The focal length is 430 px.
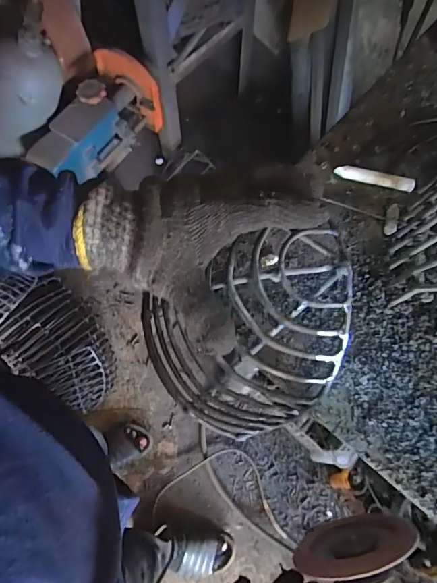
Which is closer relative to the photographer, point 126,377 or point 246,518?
point 246,518

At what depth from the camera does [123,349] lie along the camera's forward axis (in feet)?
4.173

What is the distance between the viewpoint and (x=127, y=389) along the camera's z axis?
1243mm

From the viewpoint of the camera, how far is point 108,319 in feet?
4.312

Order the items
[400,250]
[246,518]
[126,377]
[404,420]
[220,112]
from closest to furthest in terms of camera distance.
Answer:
1. [404,420]
2. [400,250]
3. [246,518]
4. [126,377]
5. [220,112]

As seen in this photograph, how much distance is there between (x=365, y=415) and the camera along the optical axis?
35.6cm

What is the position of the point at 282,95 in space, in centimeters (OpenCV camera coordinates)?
(22.4, -68.3, 150.9)

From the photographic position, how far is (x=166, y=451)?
1183 millimetres

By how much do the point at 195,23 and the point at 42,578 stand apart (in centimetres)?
124.0

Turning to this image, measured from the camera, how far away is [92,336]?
115.6 cm

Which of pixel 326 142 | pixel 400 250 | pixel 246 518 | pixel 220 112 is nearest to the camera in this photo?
pixel 400 250

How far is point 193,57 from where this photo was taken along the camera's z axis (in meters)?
1.196

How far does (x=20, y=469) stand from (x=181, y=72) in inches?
46.89

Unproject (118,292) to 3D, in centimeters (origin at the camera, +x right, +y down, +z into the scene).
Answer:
(-31.1, 0.3, 134.6)

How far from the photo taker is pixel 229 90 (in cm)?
155.7

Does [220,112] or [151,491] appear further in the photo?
[220,112]

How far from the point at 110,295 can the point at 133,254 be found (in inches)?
41.87

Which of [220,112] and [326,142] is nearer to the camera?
[326,142]

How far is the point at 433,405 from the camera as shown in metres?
0.362

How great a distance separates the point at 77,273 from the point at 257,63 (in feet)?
3.034

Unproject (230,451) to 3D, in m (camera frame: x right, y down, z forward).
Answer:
(0.034, 0.434, 1.179)

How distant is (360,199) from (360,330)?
0.447 ft

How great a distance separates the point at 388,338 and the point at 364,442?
0.300 feet
